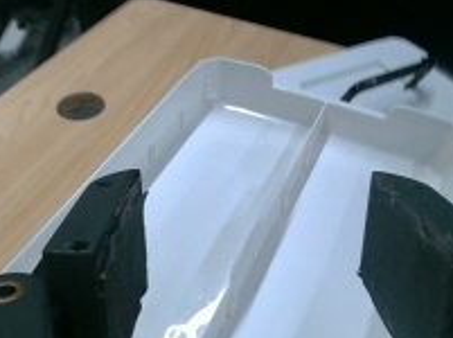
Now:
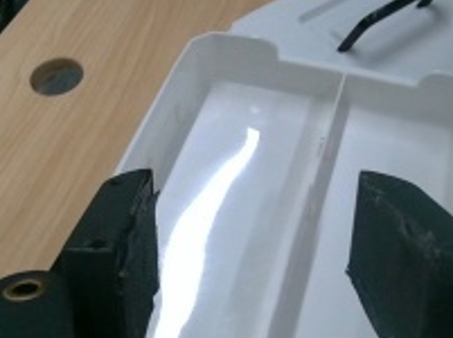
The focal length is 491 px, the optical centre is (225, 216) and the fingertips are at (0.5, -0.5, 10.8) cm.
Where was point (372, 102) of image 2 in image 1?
[348, 130]
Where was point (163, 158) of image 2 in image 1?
[158, 161]
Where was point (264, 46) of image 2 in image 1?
[262, 74]
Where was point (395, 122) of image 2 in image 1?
[366, 149]
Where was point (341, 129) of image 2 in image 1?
[320, 149]
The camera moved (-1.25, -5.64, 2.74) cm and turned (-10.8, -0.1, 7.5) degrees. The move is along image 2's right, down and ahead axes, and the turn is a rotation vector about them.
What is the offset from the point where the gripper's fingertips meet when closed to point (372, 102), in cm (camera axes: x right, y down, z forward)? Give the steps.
Match in image 1: (348, 130)
Lens distortion: small
Corrected for the turn = (348, 130) rotated by (10.8, 0.1, -7.5) degrees = (337, 14)
Shift in y = 14 - 102 = -88 px
Pixels from centre = 14 - 216 = -202 px
Depth = (focal length * move down - pixels from centre * move ahead) / shift = (491 * (-5.64) - (-202) * 2.74) / (-88) = (-2769.24 - (-553.48)) / (-88) = -2215.76 / (-88) = 25.2 cm
Right of the camera = (x - centre x) * depth / focal length = (372 - 225) * 25.2 / 491 = 7.5 cm
Down from the camera = (y - centre y) * depth / focal length = (102 - 216) * 25.2 / 491 = -5.9 cm
Offset = (right, down, depth) - fingertips = (7.5, -5.9, 25.2) - (0.5, -0.5, 10.8) = (7.0, -5.4, 14.4) cm
Would the fingertips close on that exact spot? no
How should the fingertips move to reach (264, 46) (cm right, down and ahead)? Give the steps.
Match in image 1: (262, 74)
Lens distortion: small
Corrected for the turn = (262, 74) rotated by (10.8, 0.1, -7.5) degrees = (239, -37)
Shift in y = -37 - 46 = -83 px
Pixels from centre = -37 - 216 = -253 px
Depth = (focal length * move down - pixels from centre * move ahead) / shift = (491 * (-5.64) - (-253) * 2.74) / (-83) = (-2769.24 - (-693.22)) / (-83) = -2076.02 / (-83) = 25.0 cm
Right of the camera = (x - centre x) * depth / focal length = (264 - 225) * 25.0 / 491 = 2.0 cm
Down from the camera = (y - centre y) * depth / focal length = (46 - 216) * 25.0 / 491 = -8.7 cm
Offset = (right, down, depth) - fingertips = (2.0, -8.7, 25.0) - (0.5, -0.5, 10.8) = (1.5, -8.2, 14.2) cm
Would the fingertips close on that exact spot? no
